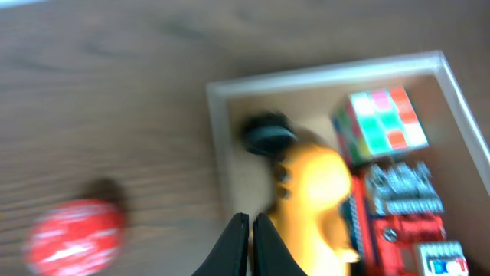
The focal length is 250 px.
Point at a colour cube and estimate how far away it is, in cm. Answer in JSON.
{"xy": [375, 119], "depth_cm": 22.8}
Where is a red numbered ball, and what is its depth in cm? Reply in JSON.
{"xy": [73, 241], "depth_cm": 19.1}
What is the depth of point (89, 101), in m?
0.293
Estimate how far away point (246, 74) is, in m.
0.307
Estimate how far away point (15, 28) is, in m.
0.322
